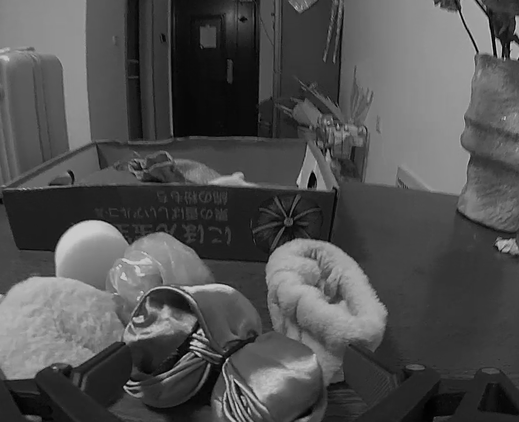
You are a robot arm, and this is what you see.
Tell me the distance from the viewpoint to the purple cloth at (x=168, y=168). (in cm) 37.9
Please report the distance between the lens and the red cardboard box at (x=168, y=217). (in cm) 29.3
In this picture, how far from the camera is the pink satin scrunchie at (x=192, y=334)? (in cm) 13.2
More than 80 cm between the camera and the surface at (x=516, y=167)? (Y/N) N.
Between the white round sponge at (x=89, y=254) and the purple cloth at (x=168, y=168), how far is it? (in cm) 17.4
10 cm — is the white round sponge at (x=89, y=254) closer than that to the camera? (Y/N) N.
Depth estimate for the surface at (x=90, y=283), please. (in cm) 22.7
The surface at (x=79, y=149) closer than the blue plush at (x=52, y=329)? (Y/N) N.
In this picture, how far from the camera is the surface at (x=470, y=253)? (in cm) 34.8
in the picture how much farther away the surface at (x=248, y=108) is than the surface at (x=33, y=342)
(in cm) 457.4
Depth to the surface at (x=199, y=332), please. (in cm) 13.3
